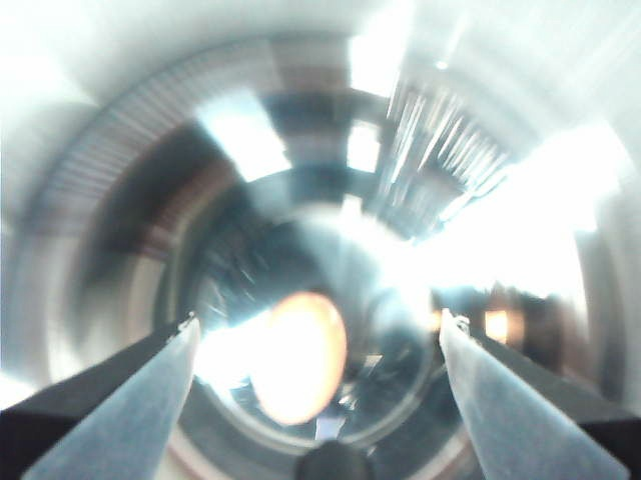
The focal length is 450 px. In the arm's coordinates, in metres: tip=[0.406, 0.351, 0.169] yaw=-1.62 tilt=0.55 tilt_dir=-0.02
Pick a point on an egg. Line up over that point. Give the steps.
Egg: pixel (299, 354)
Spot straight below the gripper: (330, 323)
Offset right in the picture ≈ -0.017 m
Offset up in the picture ≈ -0.018 m
Picture right, in the arm's axes = (cos(yaw), sin(yaw)) = (cos(-1.62), sin(-1.62)) = (-0.049, -0.999)
Picture up, in the arm's axes = (-sin(yaw), cos(yaw)) = (0.999, -0.049)
Move = offset right × picture right + offset up × picture up = -0.017 × (-0.049, -0.999) + (-0.018) × (0.999, -0.049) = (-0.017, 0.018) m
New position = tip + move = (0.406, 0.351) + (-0.017, 0.018) = (0.389, 0.369) m
Length of the move = √((-0.017)² + 0.018²) = 0.025 m
Lined up to begin with (within 0.02 m)? 0.025 ≥ 0.02, so no
